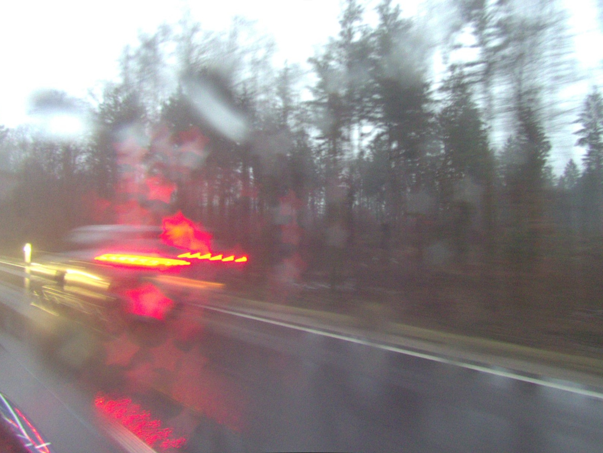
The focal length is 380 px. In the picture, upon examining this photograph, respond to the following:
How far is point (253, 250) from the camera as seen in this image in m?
4.52

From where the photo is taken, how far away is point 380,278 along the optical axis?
36.7 feet

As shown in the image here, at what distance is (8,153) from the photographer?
184 feet

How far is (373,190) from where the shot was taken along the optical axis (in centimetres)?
2285

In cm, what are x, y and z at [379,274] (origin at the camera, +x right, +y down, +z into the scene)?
(240, 143, 1151)

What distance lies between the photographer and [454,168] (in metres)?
13.4

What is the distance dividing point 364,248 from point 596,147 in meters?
13.4

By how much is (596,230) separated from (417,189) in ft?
27.2

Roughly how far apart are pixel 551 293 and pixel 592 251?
11169 mm

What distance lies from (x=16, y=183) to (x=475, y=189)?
243 feet

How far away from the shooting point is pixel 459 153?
13.3 m

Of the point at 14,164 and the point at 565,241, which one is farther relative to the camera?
the point at 14,164

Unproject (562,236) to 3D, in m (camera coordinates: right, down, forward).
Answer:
(9.58, 0.34, 13.56)

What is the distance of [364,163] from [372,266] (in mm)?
7042

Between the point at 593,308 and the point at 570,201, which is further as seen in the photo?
the point at 593,308

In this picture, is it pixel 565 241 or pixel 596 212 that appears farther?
pixel 596 212

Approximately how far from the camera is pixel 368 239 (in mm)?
22836

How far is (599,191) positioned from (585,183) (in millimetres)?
660

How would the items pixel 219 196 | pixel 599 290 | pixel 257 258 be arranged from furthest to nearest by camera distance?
pixel 219 196 > pixel 599 290 > pixel 257 258

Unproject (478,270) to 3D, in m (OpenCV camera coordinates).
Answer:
(4.55, 1.10, 9.57)

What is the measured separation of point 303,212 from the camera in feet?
112

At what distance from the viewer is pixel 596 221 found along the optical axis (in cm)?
1689

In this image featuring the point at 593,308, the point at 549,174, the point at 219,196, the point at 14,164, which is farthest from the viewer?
the point at 14,164
